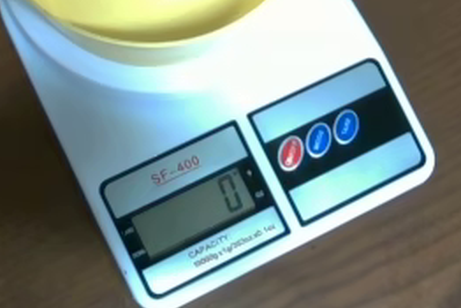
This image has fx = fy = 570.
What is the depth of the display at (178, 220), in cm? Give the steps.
Actual size ≈ 5.1 cm
Edges: (141, 239), (245, 187)
Size in pixels = √((245 − 141)² + (239 − 187)²) = 116 px
Depth = focal length × actual size ÷ size in pixels = 570 × 5.1 ÷ 116 = 25.1 cm
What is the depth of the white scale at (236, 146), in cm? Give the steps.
Actual size ≈ 15.1 cm
Edges: (64, 149), (353, 4)
Size in pixels = √((353 − 64)² + (149 − 4)²) = 323 px
Depth = focal length × actual size ÷ size in pixels = 570 × 15.1 ÷ 323 = 26.6 cm
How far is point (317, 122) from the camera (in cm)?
25.8
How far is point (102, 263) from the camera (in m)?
0.260
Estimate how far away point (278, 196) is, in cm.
25.3
